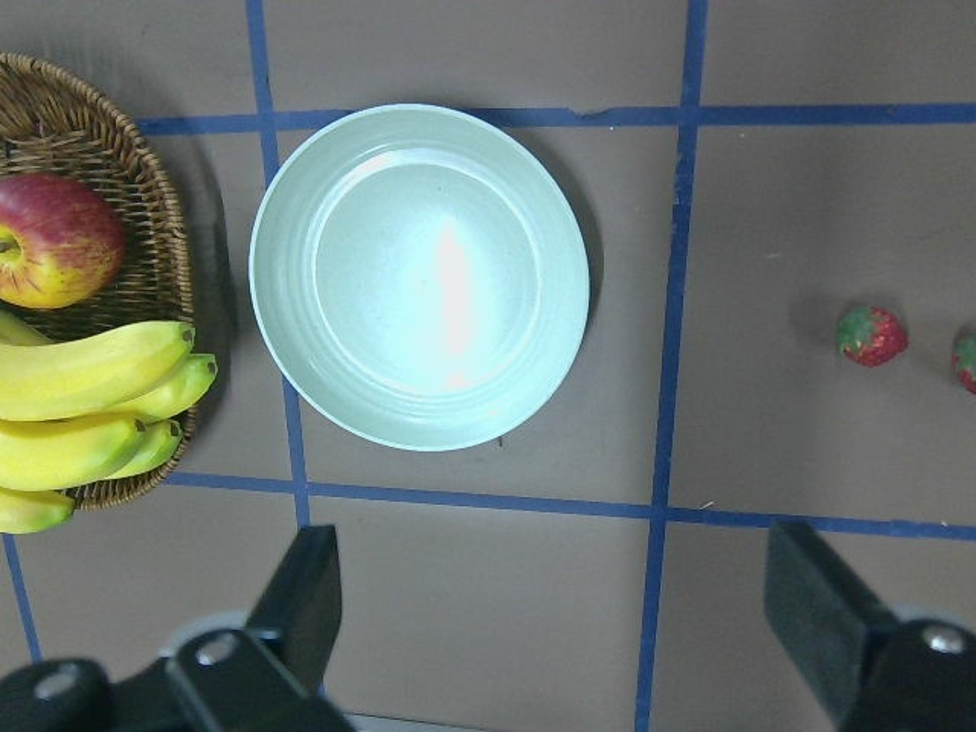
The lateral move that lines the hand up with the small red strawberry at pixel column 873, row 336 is 18 cm right.
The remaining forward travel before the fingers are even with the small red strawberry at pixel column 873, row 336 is 22 cm.
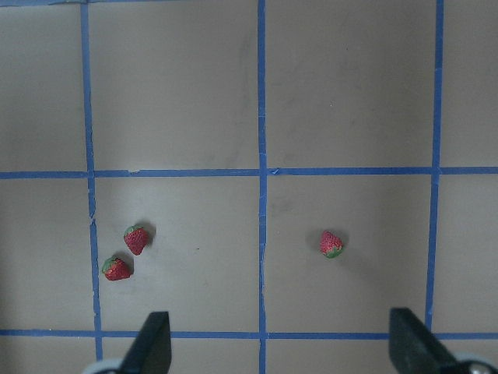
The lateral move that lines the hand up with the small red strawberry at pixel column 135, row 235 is 17 cm left.
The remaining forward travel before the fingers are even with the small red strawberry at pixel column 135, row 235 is 32 cm.
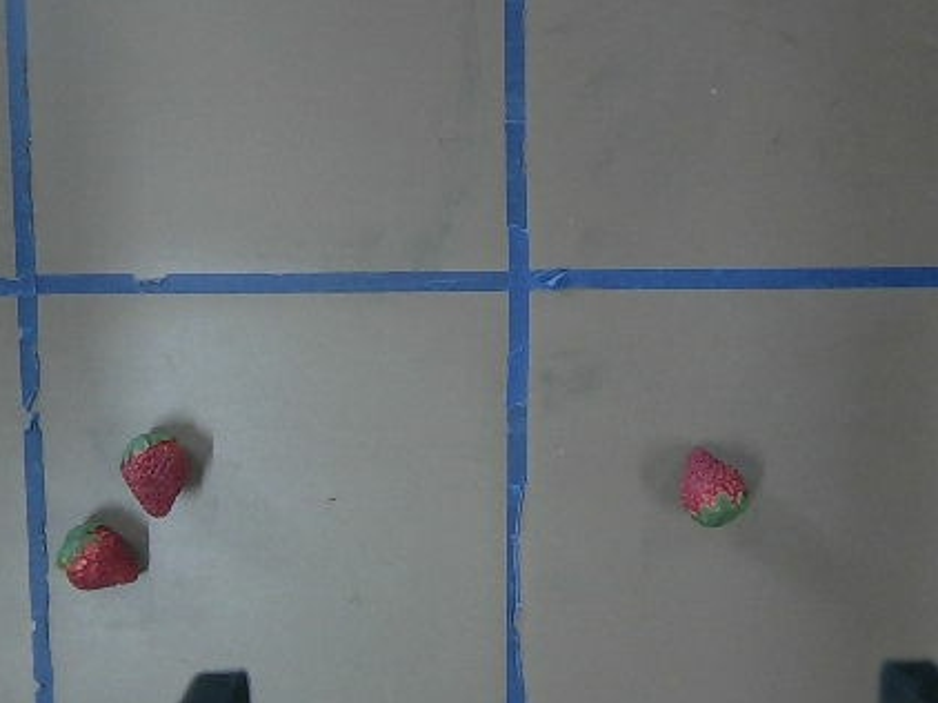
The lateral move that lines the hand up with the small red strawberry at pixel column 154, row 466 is 17 cm left.
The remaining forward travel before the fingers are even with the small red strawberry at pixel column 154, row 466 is 32 cm.
